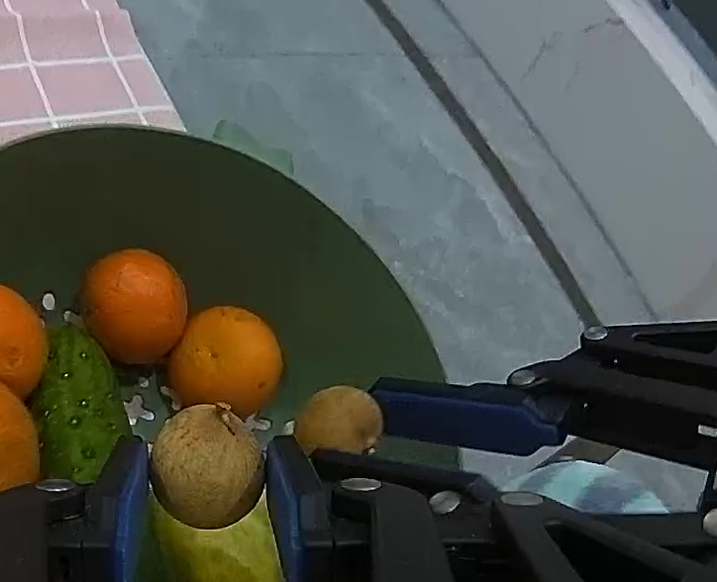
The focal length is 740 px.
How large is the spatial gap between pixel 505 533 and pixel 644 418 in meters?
0.096

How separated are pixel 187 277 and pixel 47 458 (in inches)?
4.05

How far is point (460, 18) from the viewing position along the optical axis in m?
1.517

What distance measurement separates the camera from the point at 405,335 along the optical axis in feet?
0.884

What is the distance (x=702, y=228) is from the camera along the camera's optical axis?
4.127 feet

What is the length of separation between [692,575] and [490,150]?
129.3 cm

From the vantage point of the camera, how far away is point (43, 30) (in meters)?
0.347

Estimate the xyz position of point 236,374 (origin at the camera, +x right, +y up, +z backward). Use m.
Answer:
(-0.044, -0.031, -0.267)

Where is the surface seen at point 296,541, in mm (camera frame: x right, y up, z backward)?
(-8, -38, -108)

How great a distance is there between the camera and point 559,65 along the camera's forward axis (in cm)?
138.9

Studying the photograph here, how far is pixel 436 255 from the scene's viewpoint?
1.081 m

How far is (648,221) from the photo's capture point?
1.336 metres

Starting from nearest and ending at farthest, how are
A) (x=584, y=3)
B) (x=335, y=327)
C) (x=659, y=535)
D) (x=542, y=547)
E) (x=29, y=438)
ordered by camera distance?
(x=542, y=547) < (x=659, y=535) < (x=29, y=438) < (x=335, y=327) < (x=584, y=3)

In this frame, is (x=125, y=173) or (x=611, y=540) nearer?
(x=611, y=540)

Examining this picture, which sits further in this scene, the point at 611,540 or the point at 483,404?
the point at 483,404

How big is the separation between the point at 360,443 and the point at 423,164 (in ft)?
3.351

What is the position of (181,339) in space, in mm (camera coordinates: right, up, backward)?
(-66, -18, -271)

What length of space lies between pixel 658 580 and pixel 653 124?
1350mm

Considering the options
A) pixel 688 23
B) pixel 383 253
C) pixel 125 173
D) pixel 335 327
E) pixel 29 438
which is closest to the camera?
pixel 29 438

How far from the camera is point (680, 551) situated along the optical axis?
0.428 feet

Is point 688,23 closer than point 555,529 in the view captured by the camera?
No

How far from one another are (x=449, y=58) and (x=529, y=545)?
1425mm

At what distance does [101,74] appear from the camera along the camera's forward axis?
355mm
